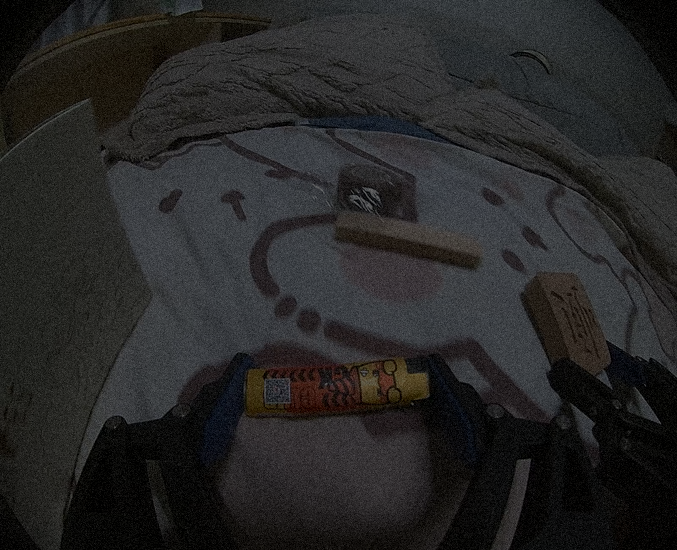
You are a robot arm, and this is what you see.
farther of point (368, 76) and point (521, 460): Point (368, 76).
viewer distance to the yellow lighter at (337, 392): 9.6 cm.
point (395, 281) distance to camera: 14.4 cm.
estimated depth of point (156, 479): 6.8 cm.
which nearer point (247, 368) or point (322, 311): Point (247, 368).
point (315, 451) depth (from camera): 8.6 cm.
